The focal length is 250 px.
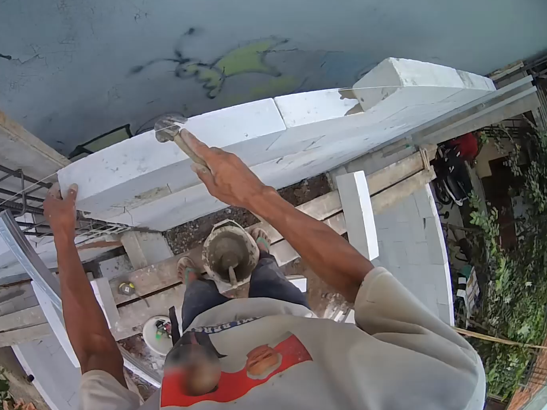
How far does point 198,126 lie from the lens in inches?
21.47

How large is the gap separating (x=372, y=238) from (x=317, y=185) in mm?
2313

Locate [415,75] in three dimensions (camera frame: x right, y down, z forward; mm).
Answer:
(461, -404, 599)

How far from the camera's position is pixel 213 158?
39.8 cm

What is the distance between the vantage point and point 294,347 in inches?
10.60

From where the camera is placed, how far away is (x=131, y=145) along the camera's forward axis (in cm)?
49.0

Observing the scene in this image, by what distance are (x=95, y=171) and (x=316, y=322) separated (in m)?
0.552

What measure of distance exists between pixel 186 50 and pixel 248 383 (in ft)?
4.781

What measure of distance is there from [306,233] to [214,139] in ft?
1.070

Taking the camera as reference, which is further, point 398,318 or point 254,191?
point 254,191

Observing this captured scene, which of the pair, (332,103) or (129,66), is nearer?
(332,103)

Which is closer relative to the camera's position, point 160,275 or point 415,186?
point 160,275

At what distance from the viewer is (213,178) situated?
1.355 ft

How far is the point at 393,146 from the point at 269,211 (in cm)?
250.6

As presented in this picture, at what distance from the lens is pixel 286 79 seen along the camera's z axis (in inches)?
75.70

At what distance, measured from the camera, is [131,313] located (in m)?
1.157

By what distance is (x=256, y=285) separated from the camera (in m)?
0.776

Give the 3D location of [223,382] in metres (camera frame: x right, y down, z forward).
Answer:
(-0.054, 0.215, 0.235)

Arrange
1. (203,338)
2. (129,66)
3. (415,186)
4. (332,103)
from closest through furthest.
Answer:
1. (203,338)
2. (332,103)
3. (129,66)
4. (415,186)

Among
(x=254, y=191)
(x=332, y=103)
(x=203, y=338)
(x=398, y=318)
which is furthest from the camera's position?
(x=332, y=103)

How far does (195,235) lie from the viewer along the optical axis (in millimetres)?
2865

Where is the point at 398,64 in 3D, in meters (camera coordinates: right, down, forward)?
(0.382, -0.412, 0.570)

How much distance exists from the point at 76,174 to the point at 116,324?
1109mm
